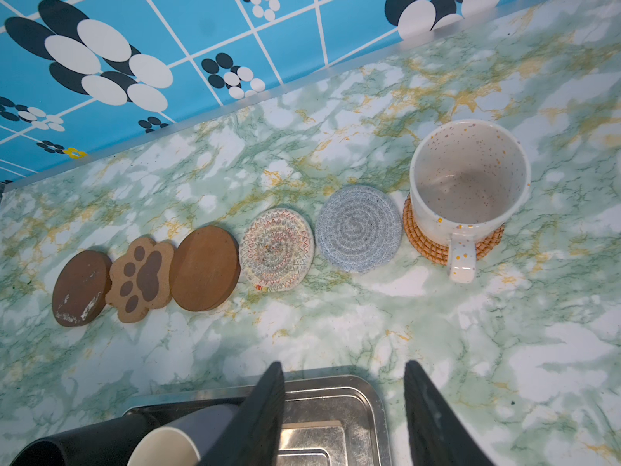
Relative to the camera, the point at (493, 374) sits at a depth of 238 mm.
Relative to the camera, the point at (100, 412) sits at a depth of 382 mm.
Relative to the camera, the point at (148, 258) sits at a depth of 418 mm.
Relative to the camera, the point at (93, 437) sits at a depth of 288 mm.
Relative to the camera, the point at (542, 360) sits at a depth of 227 mm.
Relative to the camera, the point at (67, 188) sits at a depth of 534 mm.
